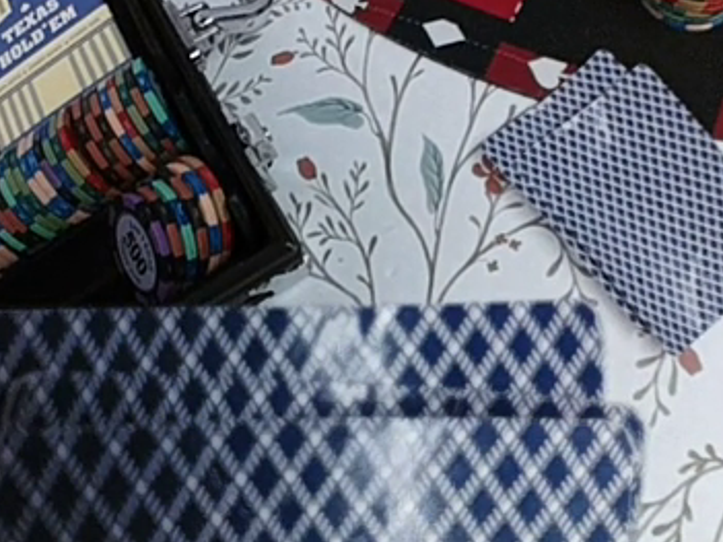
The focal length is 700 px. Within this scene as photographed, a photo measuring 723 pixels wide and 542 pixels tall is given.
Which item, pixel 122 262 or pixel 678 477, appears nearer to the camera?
pixel 678 477

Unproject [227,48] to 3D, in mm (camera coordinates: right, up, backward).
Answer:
(-54, 89, -269)

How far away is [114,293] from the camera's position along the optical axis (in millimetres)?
243

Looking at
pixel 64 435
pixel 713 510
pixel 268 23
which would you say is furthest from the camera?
pixel 268 23

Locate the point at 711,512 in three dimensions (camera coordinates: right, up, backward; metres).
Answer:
(0.112, -0.077, -0.197)

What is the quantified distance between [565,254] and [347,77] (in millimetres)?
103

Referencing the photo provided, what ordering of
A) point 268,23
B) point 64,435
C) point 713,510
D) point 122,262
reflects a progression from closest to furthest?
point 64,435, point 713,510, point 122,262, point 268,23

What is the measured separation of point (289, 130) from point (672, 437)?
0.561ft

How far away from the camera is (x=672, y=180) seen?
0.725 feet

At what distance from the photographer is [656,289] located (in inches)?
8.44

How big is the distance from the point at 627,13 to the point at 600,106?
0.151ft

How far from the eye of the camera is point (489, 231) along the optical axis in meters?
0.233

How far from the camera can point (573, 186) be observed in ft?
0.744

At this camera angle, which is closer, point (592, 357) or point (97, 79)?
point (592, 357)

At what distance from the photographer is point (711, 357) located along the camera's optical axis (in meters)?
0.209

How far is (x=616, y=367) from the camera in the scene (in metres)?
0.214

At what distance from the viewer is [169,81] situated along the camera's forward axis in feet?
0.751

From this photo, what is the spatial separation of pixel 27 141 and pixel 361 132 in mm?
119

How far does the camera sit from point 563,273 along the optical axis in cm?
22.5

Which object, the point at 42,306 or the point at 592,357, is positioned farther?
the point at 42,306

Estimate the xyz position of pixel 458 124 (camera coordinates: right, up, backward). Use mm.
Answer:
(34, 52, -244)

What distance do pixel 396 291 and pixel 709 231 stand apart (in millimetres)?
108

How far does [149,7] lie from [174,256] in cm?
10.0
